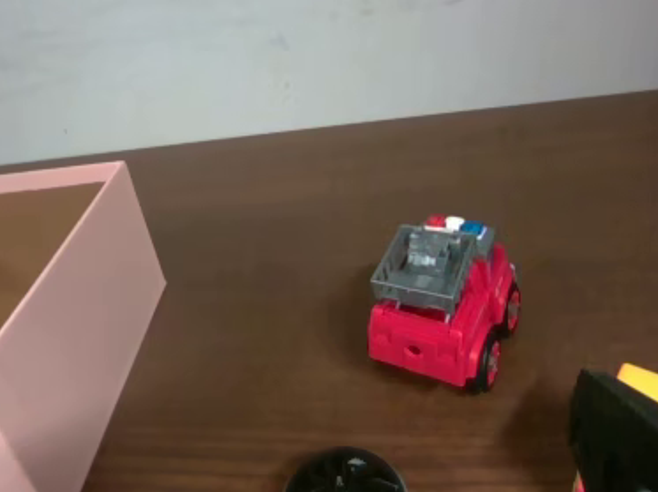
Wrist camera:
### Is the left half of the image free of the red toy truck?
yes

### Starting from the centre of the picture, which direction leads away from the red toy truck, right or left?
left

